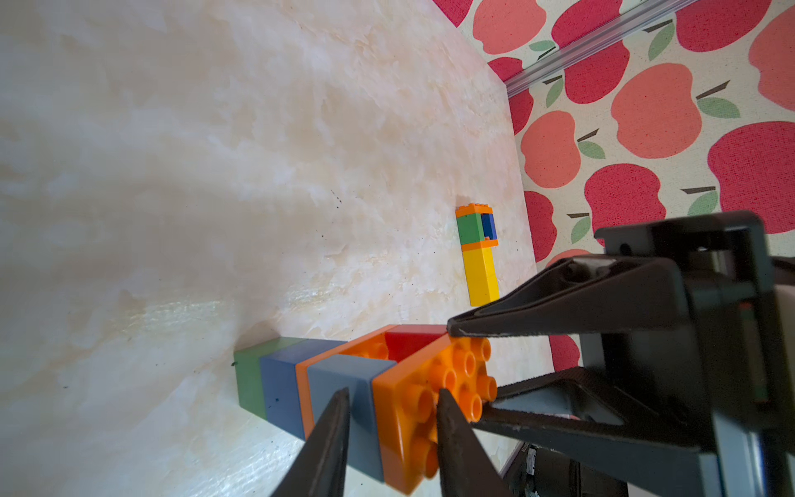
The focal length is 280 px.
Suppose the picture is spun 180°: on which side of the green brick at (246, 358) does the orange brick at (448, 365) land, left or right? Answer in JSON. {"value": "left"}
If a printed copy of the photo were rotated by 180 degrees twice, where would the green brick at (246, 358) be, left or right? Answer in JSON. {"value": "left"}
